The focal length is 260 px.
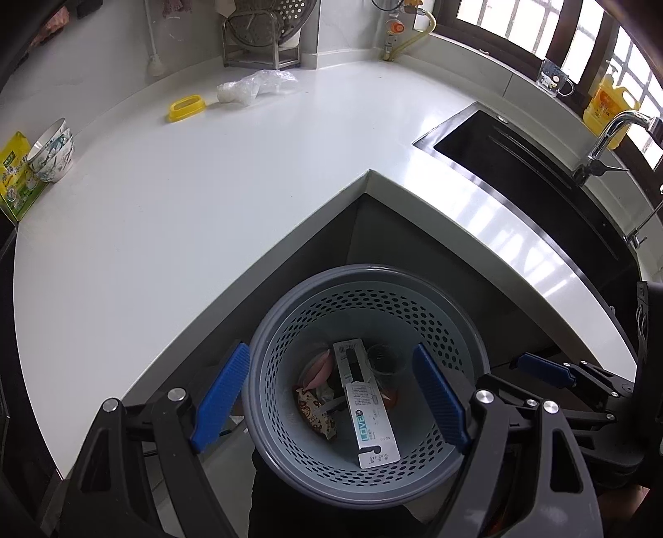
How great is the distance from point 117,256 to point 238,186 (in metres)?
0.15

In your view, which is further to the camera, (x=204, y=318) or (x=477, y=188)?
(x=477, y=188)

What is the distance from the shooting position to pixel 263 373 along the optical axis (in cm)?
23.8

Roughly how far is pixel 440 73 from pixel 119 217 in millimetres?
819

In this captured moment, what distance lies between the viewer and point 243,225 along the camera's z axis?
210 millimetres

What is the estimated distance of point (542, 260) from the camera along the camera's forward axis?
22.5cm

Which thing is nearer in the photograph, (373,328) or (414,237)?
(414,237)

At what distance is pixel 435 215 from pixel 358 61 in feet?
1.96

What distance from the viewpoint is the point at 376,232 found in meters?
0.36

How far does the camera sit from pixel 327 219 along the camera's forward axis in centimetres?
25.5

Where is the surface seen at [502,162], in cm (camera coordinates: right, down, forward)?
(44.1, -29.8, 49.4)

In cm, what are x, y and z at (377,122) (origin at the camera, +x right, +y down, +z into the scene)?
(6.7, -22.6, 31.7)

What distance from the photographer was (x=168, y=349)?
0.516 feet

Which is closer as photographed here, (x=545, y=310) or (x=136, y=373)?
(x=136, y=373)

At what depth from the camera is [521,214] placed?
25.8 cm

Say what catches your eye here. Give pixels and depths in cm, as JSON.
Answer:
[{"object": "pink dish", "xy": [319, 366], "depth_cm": 43.9}, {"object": "grey waste basket", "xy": [464, 331], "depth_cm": 26.2}]

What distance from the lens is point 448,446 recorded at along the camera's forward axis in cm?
21.5

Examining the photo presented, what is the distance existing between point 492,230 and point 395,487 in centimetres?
29.2
